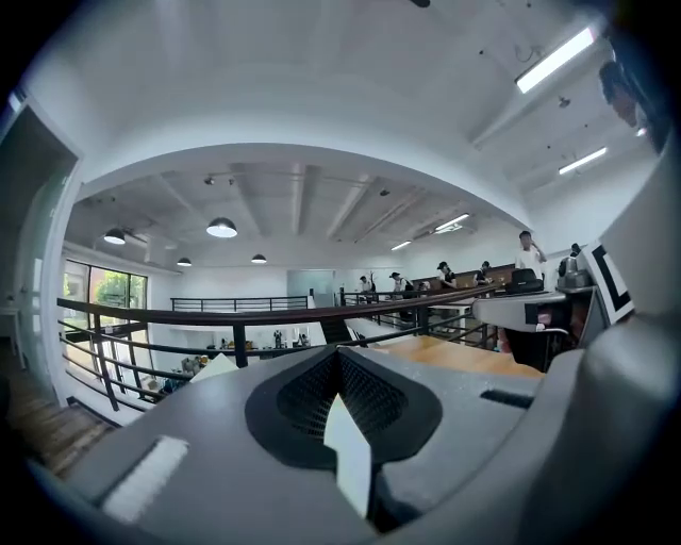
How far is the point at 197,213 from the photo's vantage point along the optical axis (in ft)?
11.789

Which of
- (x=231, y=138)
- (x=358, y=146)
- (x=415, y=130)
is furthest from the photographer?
(x=415, y=130)

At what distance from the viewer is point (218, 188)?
117.81 inches

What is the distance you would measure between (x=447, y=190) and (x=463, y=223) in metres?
3.936

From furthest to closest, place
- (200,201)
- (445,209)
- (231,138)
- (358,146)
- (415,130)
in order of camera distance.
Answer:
(445,209) → (200,201) → (415,130) → (358,146) → (231,138)

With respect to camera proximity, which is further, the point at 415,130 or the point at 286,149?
the point at 415,130

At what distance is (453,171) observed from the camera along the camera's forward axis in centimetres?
145.9

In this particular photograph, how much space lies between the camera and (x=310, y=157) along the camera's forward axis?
1086 mm

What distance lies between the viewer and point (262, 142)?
2.925ft

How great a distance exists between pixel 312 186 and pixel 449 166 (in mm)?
3110

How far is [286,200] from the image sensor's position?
4.203 meters

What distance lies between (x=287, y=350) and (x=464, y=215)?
5150mm

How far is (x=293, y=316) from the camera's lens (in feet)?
2.872

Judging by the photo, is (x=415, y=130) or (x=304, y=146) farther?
(x=415, y=130)

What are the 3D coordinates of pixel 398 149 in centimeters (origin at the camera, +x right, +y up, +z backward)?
(56.7, 110.6, -123.1)

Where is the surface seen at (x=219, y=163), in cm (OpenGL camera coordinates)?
(-93.3, 83.7, -96.3)

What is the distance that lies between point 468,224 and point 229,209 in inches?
289.48

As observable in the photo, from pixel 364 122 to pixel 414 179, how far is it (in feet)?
2.373

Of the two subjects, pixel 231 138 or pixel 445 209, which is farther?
pixel 445 209

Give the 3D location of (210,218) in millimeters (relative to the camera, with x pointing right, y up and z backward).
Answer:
(-3873, 1522, -4012)

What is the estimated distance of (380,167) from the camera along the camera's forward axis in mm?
1231

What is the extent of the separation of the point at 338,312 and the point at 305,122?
4.812ft

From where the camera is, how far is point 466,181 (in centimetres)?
151.3
